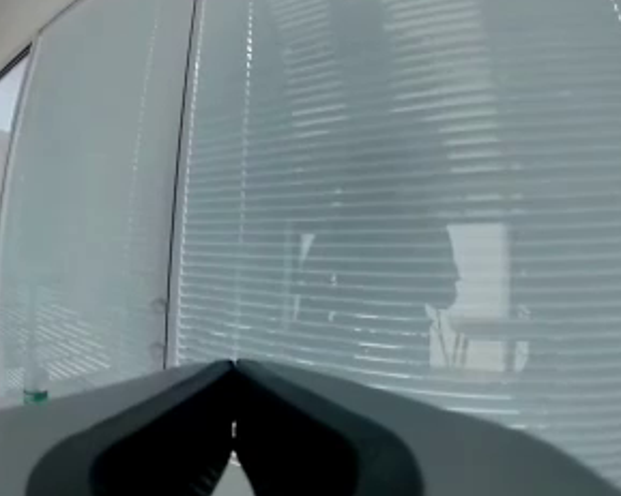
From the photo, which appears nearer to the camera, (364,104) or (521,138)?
(521,138)

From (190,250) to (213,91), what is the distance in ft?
1.233

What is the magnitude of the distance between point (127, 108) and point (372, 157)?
707 mm

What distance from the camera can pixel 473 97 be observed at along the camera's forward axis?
0.497 meters

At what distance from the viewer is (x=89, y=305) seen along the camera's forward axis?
79.7 cm

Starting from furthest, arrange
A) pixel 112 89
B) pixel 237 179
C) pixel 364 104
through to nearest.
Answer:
pixel 112 89 → pixel 237 179 → pixel 364 104

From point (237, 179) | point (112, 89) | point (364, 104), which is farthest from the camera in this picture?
point (112, 89)

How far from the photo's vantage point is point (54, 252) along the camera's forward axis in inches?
34.29

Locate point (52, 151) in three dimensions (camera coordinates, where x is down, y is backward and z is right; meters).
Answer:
(-0.333, -0.913, -0.925)

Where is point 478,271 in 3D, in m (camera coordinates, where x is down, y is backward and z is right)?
(0.041, -0.498, 0.263)

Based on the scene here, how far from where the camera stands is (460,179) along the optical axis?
19.97 inches

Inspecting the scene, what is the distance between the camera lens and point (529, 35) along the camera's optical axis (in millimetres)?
458

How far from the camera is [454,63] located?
1.661 feet

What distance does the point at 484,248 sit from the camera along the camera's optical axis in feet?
1.625

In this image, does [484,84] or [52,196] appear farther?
[52,196]

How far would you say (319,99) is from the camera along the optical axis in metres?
0.590

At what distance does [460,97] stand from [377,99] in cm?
14.6

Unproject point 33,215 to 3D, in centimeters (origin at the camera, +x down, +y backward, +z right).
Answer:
(-9.4, -93.7, -101.8)

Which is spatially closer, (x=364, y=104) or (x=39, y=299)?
(x=364, y=104)

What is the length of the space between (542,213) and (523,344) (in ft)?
0.662

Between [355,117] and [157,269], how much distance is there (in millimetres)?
550

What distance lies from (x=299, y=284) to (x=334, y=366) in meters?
0.156

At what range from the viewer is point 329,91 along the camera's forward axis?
58.3cm
